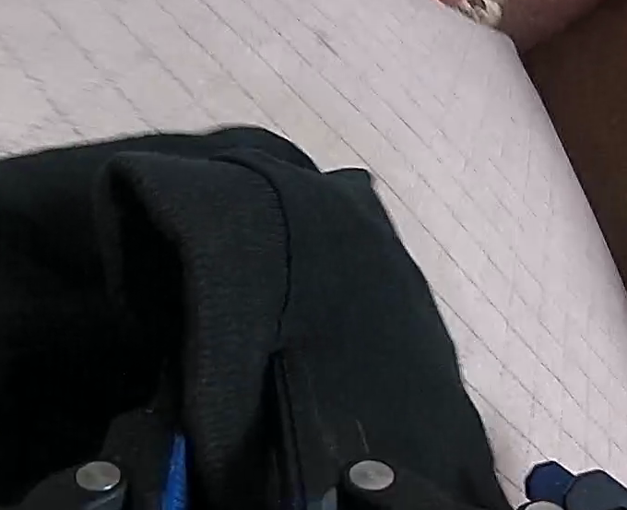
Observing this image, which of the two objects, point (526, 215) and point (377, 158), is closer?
point (377, 158)

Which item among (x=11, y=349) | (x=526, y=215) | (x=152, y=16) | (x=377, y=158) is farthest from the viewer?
(x=526, y=215)

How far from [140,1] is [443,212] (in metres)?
0.23

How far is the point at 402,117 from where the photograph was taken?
1.284 feet

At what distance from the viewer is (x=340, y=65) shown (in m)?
0.38

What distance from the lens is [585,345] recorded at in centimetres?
42.1

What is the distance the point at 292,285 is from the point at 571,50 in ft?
2.42

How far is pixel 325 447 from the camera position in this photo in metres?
0.09

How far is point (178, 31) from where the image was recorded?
0.29 meters

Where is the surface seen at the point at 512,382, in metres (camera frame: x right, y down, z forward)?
(0.126, 0.080, 0.334)

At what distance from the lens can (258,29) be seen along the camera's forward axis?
0.34 m

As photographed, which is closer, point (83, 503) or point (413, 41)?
point (83, 503)

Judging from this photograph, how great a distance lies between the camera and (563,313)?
1.377 feet

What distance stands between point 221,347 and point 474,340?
0.26m

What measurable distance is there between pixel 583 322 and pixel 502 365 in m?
0.15

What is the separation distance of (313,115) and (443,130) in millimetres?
137

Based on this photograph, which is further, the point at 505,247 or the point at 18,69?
the point at 505,247

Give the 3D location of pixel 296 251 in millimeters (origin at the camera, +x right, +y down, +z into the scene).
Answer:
(-4, -1, 123)

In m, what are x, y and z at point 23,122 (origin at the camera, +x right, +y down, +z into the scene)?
(-0.119, -0.054, 0.207)

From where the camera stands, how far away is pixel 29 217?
174 mm

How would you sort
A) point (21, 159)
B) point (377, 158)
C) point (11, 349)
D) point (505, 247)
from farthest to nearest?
point (505, 247) → point (377, 158) → point (21, 159) → point (11, 349)

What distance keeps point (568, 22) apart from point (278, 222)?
29.37 inches

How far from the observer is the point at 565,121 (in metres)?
0.69
